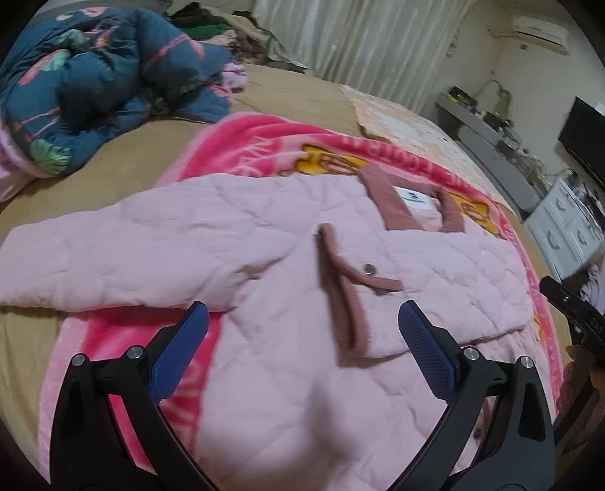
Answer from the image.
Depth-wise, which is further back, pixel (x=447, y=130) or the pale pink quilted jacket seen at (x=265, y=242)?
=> Pixel (x=447, y=130).
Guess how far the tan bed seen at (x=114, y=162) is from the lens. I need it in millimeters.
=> 337 mm.
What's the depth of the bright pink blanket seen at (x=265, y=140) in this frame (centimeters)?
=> 43.8 cm.
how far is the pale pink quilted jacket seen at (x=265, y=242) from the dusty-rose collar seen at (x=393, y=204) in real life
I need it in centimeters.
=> 22.2 cm.
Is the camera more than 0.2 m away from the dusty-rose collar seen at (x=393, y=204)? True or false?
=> True.
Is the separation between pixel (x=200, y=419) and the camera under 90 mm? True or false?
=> False.
